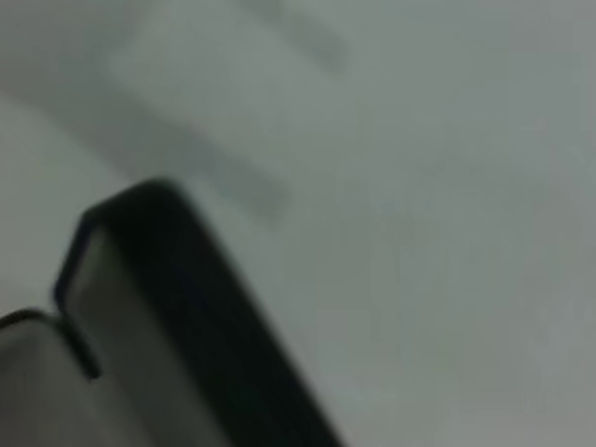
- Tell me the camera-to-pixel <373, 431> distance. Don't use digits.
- Three hundred four millimetres
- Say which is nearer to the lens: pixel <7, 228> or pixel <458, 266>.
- Pixel <7, 228>
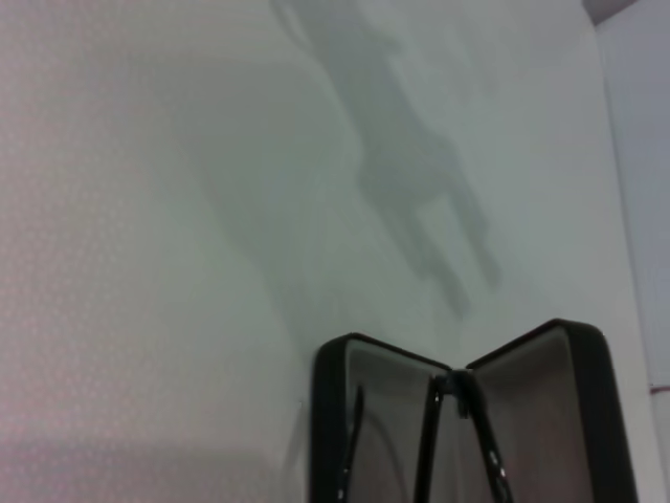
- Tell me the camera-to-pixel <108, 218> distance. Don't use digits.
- One hundred eighty-six millimetres
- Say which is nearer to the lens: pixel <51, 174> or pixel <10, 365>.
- Pixel <10, 365>
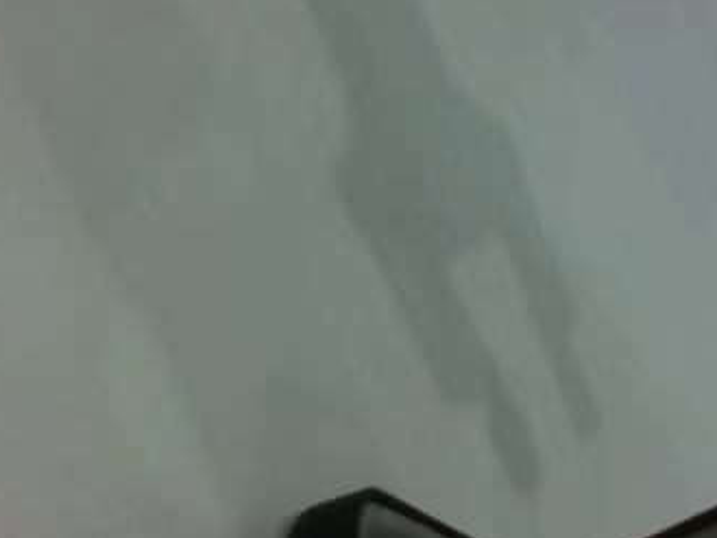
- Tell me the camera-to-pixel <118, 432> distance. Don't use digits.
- One hundred ninety-nine millimetres
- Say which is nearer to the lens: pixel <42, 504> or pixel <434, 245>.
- Pixel <42, 504>
